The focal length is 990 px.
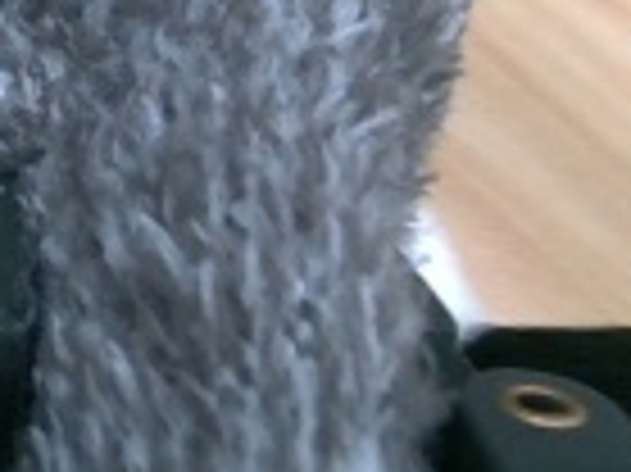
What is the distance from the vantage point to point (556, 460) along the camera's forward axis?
0.241 ft

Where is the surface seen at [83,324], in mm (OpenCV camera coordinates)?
(-17, 7, 73)

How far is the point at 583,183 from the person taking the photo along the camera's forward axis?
25.2cm

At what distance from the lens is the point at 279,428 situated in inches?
2.68

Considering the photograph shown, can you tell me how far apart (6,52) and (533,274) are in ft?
0.551

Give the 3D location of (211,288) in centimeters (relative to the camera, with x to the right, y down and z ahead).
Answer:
(-0.8, 0.4, 7.2)

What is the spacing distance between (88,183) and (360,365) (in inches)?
1.00

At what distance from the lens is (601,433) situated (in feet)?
0.255

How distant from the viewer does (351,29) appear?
8.4 cm

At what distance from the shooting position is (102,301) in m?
0.073

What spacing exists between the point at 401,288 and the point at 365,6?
0.024 meters

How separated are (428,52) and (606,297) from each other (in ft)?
0.534

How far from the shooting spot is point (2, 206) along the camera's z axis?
0.090 metres

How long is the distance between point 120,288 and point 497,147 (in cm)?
19.0

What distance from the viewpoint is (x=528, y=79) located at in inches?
10.31

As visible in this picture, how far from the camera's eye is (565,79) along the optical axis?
263 mm

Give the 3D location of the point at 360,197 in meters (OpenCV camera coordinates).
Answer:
(0.003, -0.003, 0.078)
